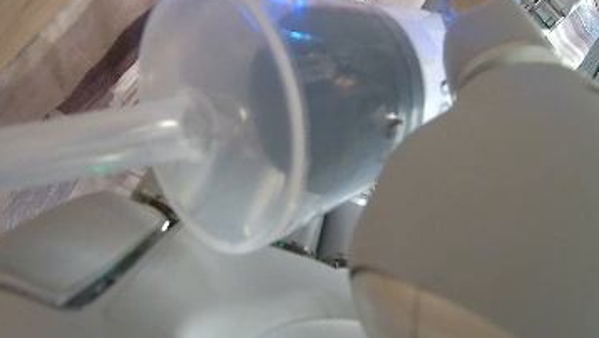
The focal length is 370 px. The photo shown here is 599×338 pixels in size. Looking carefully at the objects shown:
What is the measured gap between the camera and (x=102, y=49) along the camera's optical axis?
1.657 ft

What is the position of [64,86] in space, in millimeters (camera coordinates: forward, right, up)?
(495, -300, 99)

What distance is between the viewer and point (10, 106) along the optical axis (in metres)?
0.486

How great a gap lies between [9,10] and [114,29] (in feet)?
0.407

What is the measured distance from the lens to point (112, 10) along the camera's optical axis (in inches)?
20.23

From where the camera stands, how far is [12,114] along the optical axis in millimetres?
486

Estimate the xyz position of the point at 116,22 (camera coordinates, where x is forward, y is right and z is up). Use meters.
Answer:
(0.512, -0.244, 0.182)

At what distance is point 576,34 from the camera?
900 mm

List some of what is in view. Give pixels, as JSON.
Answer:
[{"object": "flared barrel", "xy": [280, 96]}]

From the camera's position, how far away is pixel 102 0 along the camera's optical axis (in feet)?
1.687

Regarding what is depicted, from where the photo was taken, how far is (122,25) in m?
0.513

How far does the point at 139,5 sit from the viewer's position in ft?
1.709
